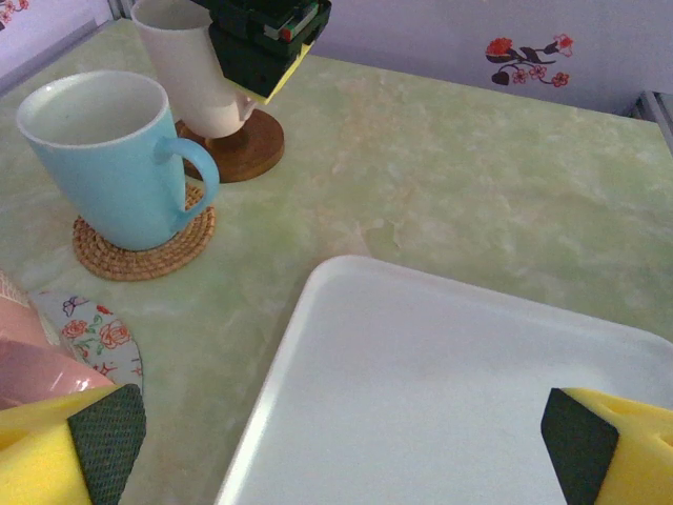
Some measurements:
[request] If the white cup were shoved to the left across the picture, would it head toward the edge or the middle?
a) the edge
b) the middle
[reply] a) the edge
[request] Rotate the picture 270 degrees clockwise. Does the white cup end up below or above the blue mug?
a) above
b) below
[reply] a) above
